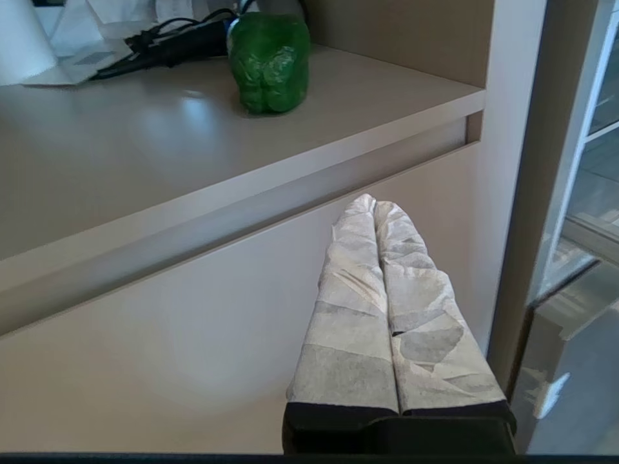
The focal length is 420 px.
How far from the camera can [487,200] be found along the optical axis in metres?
0.450

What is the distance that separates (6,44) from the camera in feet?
1.890

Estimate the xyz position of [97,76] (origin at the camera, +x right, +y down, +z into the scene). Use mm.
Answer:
(-273, -201, 563)

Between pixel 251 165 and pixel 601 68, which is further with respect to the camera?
pixel 601 68

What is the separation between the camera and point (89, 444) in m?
0.330

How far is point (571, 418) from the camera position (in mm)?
762

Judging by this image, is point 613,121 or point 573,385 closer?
point 613,121

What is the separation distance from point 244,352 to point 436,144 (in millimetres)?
250

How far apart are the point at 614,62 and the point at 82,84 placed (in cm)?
65.1

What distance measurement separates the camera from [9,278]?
240mm

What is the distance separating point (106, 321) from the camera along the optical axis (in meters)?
0.283

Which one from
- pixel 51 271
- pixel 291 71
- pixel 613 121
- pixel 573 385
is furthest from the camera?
pixel 573 385

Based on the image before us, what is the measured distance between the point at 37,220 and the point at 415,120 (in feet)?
0.902

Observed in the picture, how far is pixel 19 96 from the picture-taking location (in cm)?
53.9

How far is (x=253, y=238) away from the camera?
0.312 metres

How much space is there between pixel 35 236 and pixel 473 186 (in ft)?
1.219

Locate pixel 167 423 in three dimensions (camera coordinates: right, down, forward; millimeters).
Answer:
(-120, 162, 361)

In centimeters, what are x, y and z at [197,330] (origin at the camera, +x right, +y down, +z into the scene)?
(-8.5, 7.5, 32.7)

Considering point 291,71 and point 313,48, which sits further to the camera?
point 313,48

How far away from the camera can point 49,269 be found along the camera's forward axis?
0.249m

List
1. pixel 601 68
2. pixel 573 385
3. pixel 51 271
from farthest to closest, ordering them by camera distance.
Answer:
pixel 573 385
pixel 601 68
pixel 51 271

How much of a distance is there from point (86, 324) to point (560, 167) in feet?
1.575

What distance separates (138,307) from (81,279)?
40 millimetres
